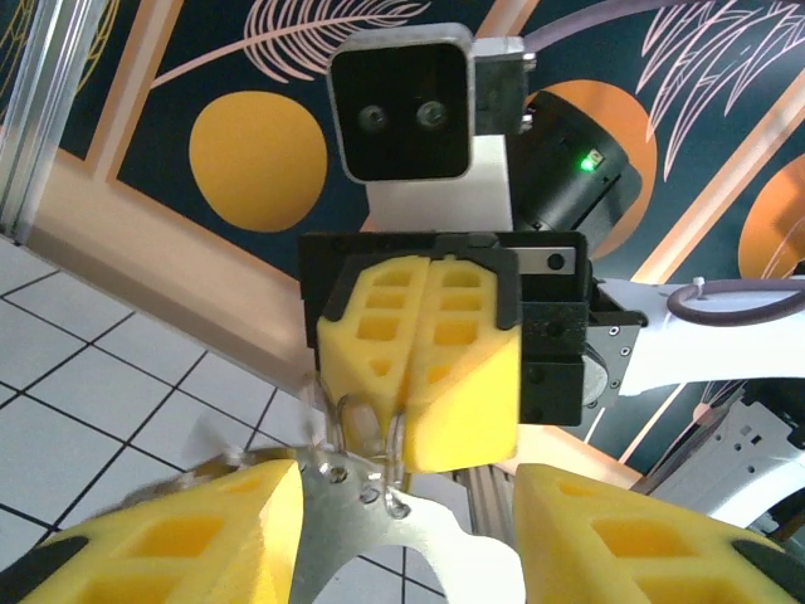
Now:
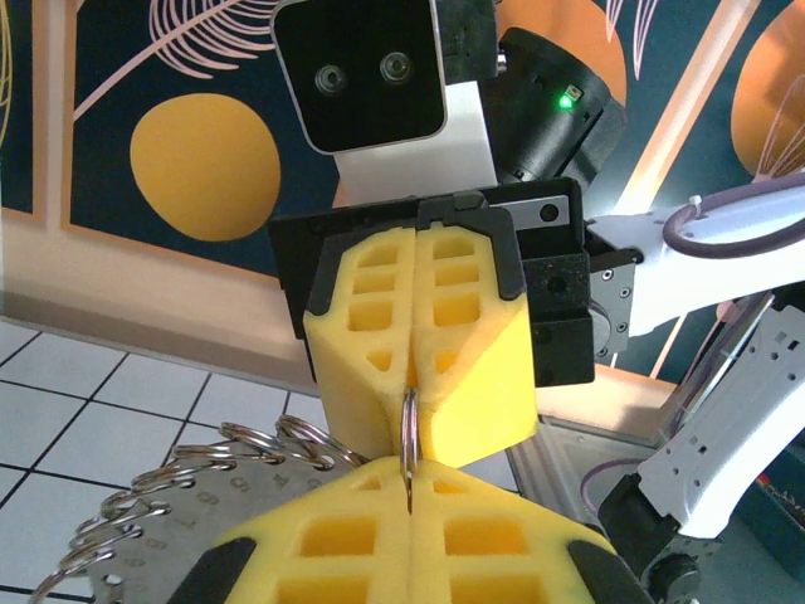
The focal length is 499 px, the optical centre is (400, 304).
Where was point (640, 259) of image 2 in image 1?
[645, 323]
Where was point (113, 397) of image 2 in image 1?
[113, 347]
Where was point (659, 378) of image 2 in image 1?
[627, 464]
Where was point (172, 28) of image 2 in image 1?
[265, 31]
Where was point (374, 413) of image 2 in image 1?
moved
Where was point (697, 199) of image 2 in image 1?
[700, 280]
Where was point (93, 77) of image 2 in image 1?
[181, 54]
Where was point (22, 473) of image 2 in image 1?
[12, 393]
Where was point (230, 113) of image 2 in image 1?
[294, 118]
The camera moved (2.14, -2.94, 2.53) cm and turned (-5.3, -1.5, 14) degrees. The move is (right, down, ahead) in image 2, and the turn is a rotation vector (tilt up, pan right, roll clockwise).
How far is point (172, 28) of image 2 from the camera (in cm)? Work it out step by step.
In image 1: (265, 31)
Lens distortion: small
With the camera's turn undone = (265, 31) rotated by (5.3, 1.5, -14) degrees = (202, 13)
Disparity in x = 202 - 172 = 30 px
Pixels from centre = 202 - 400 = -198 px
Depth = (focal length * move right - pixels from centre * move ahead) / disparity = (499 * 2.14 - (-198) * 2.53) / 30 = (1067.86 - (-500.94)) / 30 = 1568.8 / 30 = 52.3 cm
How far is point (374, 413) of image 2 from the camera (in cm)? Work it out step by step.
In image 1: it moved, so can't triangulate
Estimated depth: about 9.7 cm
